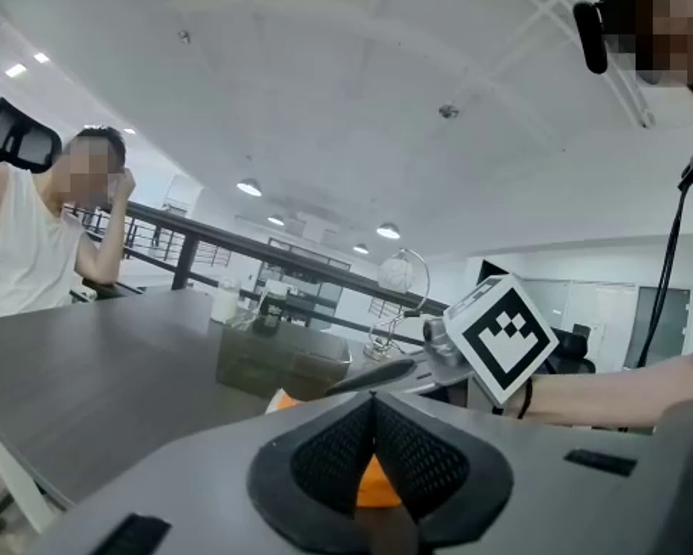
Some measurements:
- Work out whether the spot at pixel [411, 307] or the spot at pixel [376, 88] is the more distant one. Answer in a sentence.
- That's the spot at pixel [376, 88].
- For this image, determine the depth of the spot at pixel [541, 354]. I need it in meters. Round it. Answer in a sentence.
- I'd say 0.1 m.
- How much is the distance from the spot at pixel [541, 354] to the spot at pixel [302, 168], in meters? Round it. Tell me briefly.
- About 5.2 m.
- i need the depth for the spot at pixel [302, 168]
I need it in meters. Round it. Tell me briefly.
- Maybe 4.5 m.
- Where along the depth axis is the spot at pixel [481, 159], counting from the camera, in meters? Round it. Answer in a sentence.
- It's roughly 2.8 m from the lens.
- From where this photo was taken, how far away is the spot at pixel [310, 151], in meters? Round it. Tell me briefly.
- 3.9 m from the camera.
